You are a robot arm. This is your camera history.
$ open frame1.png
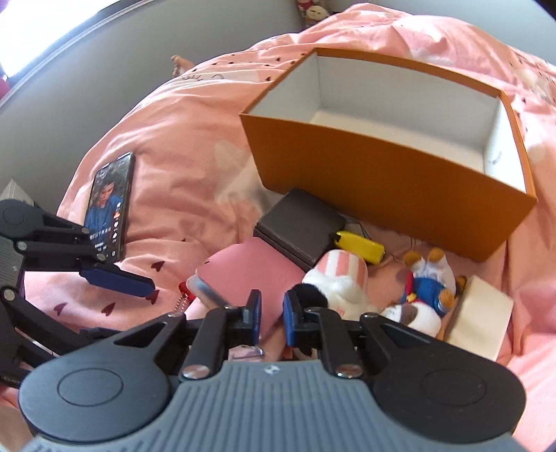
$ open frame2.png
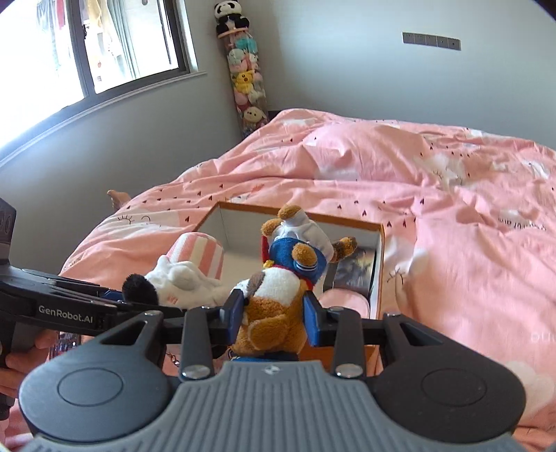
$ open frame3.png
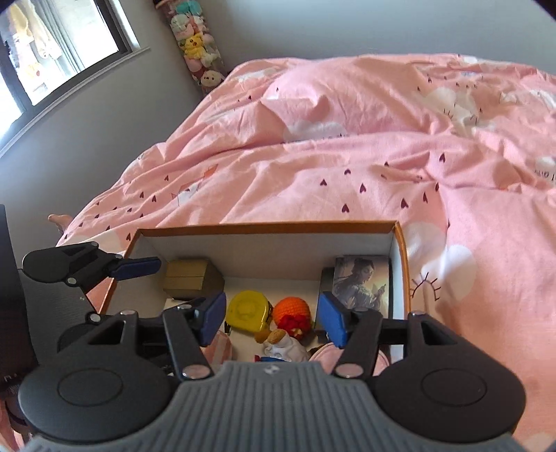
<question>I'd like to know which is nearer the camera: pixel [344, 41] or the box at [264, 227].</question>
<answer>The box at [264, 227]</answer>
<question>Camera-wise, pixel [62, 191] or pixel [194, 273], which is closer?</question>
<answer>Pixel [194, 273]</answer>
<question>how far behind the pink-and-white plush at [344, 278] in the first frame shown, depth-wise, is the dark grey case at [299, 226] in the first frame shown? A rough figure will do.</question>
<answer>~0.07 m</answer>
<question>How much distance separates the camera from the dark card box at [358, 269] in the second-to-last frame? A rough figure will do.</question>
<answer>~0.39 m</answer>
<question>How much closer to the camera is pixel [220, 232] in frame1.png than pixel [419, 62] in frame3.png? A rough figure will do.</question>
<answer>0.33 m</answer>
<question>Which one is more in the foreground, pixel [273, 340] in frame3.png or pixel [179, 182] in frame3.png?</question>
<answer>Pixel [273, 340] in frame3.png</answer>
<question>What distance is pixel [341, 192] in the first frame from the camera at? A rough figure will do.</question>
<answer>~0.27 m</answer>
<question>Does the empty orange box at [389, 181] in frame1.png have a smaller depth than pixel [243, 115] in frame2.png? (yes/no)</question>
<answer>Yes</answer>
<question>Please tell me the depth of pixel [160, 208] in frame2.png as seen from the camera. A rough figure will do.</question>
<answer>~0.64 m</answer>
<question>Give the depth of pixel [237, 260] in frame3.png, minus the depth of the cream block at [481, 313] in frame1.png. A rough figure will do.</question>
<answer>0.14 m</answer>
